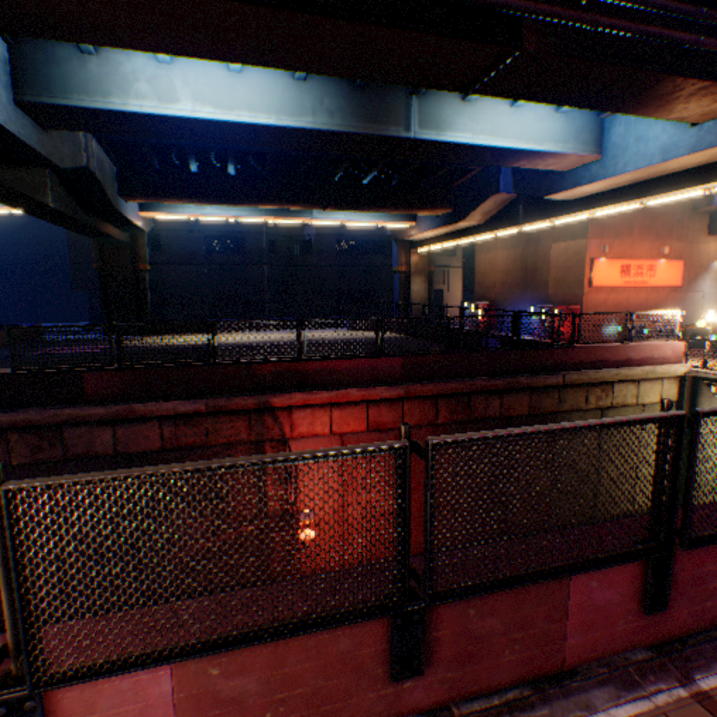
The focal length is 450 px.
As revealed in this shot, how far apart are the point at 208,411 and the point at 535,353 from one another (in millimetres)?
11130

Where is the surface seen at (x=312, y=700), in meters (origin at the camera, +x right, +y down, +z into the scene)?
(-0.32, 2.40, 3.15)

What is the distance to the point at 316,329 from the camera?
1409 inches

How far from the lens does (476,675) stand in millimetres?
3527

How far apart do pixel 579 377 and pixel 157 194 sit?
20.7 meters

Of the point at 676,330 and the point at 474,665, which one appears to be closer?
the point at 474,665

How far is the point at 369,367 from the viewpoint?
1433cm

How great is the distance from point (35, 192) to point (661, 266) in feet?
102

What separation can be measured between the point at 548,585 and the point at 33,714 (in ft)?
11.6

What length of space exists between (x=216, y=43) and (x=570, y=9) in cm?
700

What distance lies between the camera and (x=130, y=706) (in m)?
2.80

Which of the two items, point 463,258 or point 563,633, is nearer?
point 563,633

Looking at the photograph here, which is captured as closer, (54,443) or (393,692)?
(393,692)

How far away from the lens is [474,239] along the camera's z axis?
1104 inches

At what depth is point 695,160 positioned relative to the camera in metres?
13.4

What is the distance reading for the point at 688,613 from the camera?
13.5 feet

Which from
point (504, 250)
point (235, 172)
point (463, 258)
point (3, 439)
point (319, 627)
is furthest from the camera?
point (463, 258)

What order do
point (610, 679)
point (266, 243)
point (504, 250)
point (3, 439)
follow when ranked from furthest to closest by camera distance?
1. point (266, 243)
2. point (504, 250)
3. point (3, 439)
4. point (610, 679)

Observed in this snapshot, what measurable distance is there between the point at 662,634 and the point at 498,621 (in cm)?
181

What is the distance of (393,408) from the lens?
14533 mm

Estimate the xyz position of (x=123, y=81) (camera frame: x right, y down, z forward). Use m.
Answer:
(-6.04, -7.13, 11.73)

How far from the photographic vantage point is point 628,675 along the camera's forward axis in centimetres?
372

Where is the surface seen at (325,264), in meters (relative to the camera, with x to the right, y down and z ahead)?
(-3.36, -9.58, 46.07)
